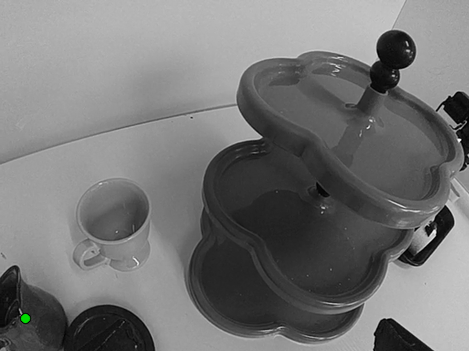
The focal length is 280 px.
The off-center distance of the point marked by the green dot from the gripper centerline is 0.230 m to the left.
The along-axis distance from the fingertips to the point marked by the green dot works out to 0.060 m.
